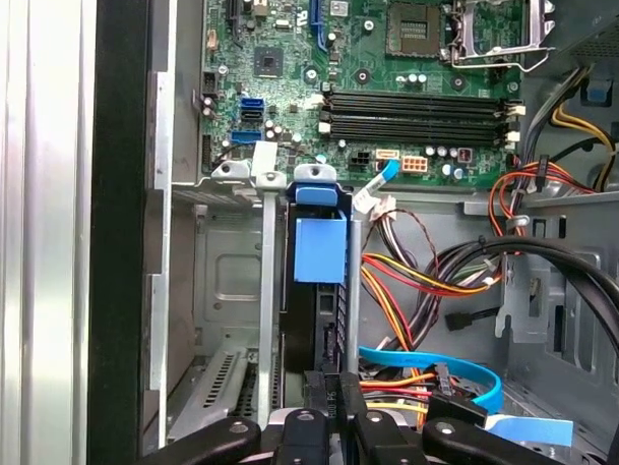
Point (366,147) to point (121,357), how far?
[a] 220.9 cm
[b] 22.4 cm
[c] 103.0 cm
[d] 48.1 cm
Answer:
[b] 22.4 cm
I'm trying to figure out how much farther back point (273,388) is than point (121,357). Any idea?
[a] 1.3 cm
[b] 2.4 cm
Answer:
[b] 2.4 cm
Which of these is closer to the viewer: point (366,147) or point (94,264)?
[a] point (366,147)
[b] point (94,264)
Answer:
[b] point (94,264)
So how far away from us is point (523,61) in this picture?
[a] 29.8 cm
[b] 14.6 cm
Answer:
[a] 29.8 cm
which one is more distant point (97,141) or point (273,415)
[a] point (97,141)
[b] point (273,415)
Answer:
[a] point (97,141)
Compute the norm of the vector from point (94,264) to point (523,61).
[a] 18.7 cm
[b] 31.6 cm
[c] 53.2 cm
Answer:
[b] 31.6 cm
